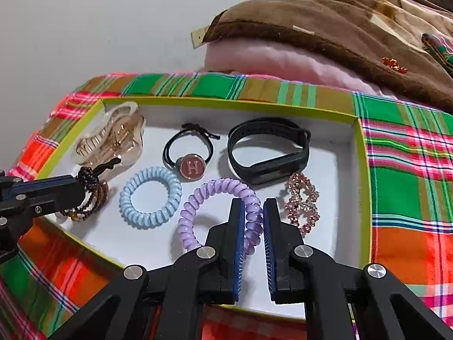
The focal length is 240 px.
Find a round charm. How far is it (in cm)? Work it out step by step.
Location: (190, 165)
Opposite edges: (186, 154), (198, 179)
Size in the image = √((198 - 186)² + (179 - 154)²) = 28 px
Actual size ≈ 2.2 cm
Depth = focal length · actual size / size in the image = 240 · 2.2 / 28 = 18.9 cm
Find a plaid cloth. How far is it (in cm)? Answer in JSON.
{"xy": [435, 227], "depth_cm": 13.3}
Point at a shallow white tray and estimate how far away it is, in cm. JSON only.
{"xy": [334, 165], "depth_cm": 18.3}
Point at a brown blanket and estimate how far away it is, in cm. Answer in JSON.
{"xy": [360, 27], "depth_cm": 42.4}
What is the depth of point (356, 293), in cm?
6.3
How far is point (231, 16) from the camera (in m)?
0.431
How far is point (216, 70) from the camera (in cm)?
47.9
